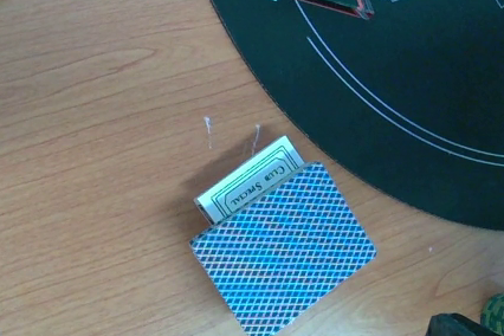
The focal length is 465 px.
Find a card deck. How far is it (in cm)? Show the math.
Pixel: (290, 251)
Endpoints: (222, 295), (350, 211)
Apparent size = √((350 - 222)² + (295 - 211)²) = 153 px
True size ≈ 8.4 cm
Depth = focal length · true size / apparent size = 465 · 8.4 / 153 = 25.5 cm
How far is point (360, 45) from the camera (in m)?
0.308
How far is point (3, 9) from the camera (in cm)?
26.7
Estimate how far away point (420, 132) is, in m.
0.310
